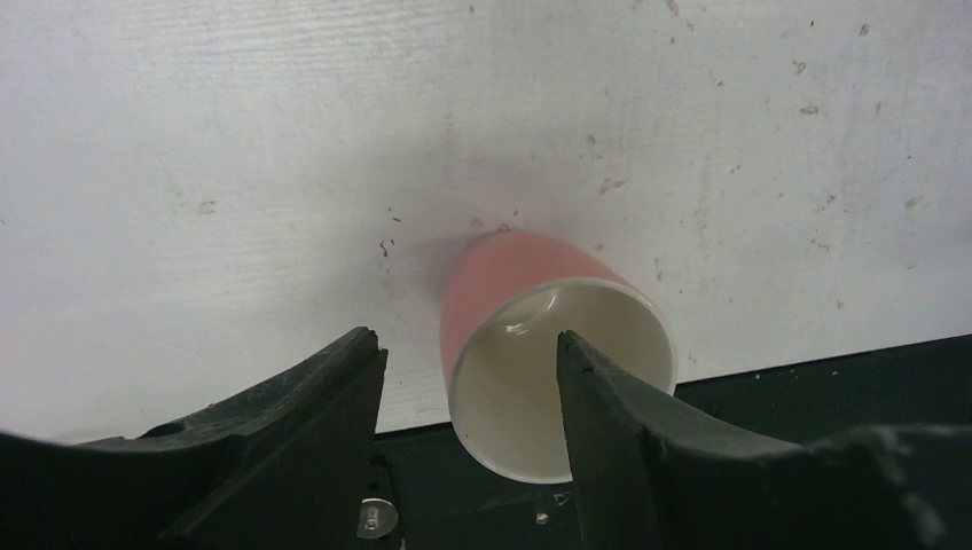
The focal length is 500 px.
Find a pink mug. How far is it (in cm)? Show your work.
Position in the image: (531, 289)
Opposite edges: (453, 421), (620, 278)
Apparent size = √((620 − 453)² + (421 − 278)²) = 220 px
True size ≈ 7.3 cm
Distance from the camera = focal length × true size / apparent size = 500 × 7.3 / 220 = 16.6 cm
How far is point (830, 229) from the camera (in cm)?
28.6
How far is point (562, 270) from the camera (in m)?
0.165
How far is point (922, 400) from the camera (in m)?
0.344
